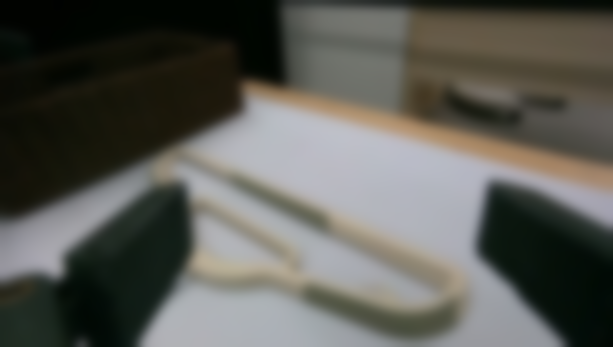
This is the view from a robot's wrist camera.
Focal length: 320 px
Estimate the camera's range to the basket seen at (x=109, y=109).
About 16.3 inches.
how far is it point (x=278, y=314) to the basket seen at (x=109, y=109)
About 13.7 inches.
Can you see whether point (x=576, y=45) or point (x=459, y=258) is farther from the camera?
Point (x=576, y=45).
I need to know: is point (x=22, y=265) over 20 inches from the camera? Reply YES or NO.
NO.
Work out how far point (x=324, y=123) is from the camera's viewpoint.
About 20.7 inches.
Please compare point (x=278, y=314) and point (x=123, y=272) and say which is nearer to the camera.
Point (x=123, y=272).
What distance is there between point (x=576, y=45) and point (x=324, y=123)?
About 44.3 inches.
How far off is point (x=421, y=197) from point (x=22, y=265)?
About 16.9 inches.
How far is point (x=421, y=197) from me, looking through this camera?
About 14.1 inches.
